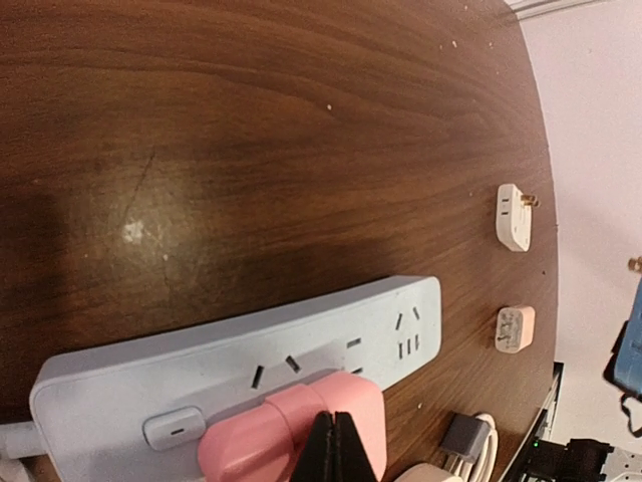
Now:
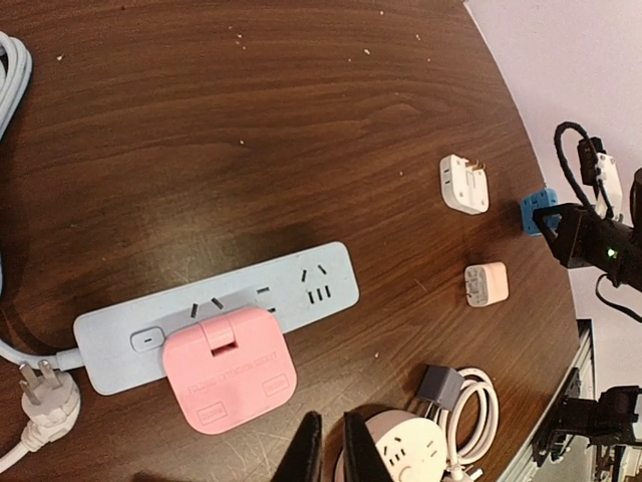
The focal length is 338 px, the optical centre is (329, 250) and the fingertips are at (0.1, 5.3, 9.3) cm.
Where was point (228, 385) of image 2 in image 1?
out of view
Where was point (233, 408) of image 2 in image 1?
out of view
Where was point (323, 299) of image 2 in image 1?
[411, 353]
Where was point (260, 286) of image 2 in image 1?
[351, 337]
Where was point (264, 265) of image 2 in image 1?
[359, 305]
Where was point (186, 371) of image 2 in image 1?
out of view
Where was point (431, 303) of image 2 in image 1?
[470, 346]
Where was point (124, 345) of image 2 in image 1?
[131, 438]
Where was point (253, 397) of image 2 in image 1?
out of view
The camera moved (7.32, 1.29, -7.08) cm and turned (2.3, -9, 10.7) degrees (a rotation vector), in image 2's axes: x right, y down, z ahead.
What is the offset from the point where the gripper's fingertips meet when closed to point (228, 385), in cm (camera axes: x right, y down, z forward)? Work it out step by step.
Match in image 1: out of view, so can't triangulate
Depth by eye ≈ 15.6 cm
Right of the camera ≈ -5.1 cm
Down from the camera ≈ 6.8 cm
Offset = (right, down, depth) - fingertips = (-5.1, 6.8, 15.6) - (0.1, 5.3, 9.3) = (-5.2, 1.5, 6.3) cm
Between the fingers? no
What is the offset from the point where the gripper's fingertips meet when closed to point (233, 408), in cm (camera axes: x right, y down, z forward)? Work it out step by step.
Match in image 1: out of view, so can't triangulate
Depth by eye ≈ 15.5 cm
Right of the camera ≈ -4.9 cm
Down from the camera ≈ 8.0 cm
Offset = (right, down, depth) - fingertips = (-4.9, 8.0, 15.5) - (0.1, 5.3, 9.3) = (-5.0, 2.7, 6.2) cm
Between the fingers? no
